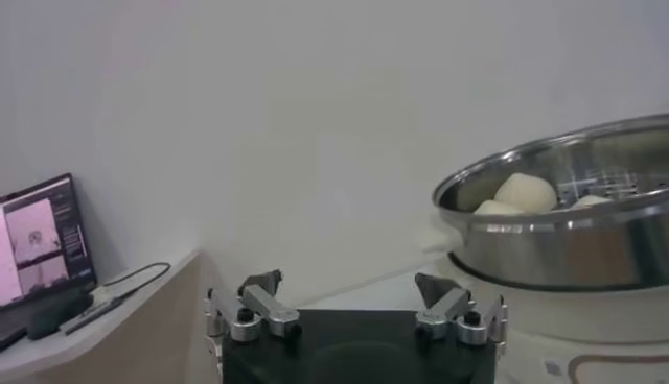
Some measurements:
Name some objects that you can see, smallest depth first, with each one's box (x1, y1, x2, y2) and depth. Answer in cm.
- metal steamer pot: [422, 115, 669, 292], 26.7 cm
- white electric cooker: [436, 258, 669, 384], 29.3 cm
- white steamed bun: [474, 200, 525, 215], 40.1 cm
- white steamed bun: [494, 173, 557, 214], 43.9 cm
- black laptop: [0, 174, 96, 351], 75.0 cm

